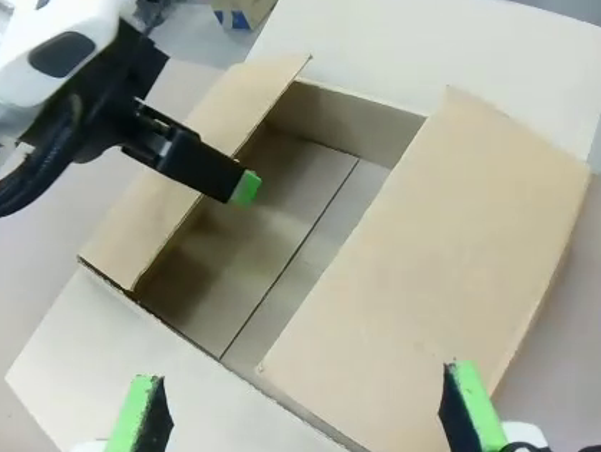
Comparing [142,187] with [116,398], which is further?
[142,187]

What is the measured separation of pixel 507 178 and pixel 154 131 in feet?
0.739

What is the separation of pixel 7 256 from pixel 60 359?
1.029 feet

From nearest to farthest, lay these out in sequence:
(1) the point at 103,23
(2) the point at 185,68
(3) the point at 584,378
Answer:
(1) the point at 103,23 → (3) the point at 584,378 → (2) the point at 185,68

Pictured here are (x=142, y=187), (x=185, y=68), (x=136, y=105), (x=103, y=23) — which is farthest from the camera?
(x=185, y=68)

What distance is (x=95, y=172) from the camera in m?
0.648

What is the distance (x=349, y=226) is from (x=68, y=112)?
11.86 inches

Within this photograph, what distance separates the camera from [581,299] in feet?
1.259

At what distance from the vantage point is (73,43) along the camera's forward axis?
206mm

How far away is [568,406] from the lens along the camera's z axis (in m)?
0.344

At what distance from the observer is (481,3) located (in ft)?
1.340

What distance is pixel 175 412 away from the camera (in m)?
0.336

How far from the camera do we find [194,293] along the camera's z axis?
0.497 meters

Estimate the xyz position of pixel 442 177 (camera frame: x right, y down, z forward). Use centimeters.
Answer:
(9.3, -3.2, 32.9)

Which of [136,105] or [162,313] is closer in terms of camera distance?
[136,105]

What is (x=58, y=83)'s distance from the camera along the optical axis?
0.735 feet

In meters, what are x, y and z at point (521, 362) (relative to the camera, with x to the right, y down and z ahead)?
(0.175, 0.107, 0.375)

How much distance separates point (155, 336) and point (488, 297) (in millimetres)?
237

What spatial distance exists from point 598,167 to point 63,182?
4.480ft

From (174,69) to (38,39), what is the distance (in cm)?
54.1

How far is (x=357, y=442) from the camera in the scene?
0.273 m

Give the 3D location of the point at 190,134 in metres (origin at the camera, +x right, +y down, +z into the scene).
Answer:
(-0.062, -0.052, 0.284)

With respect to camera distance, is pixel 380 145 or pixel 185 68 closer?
pixel 380 145
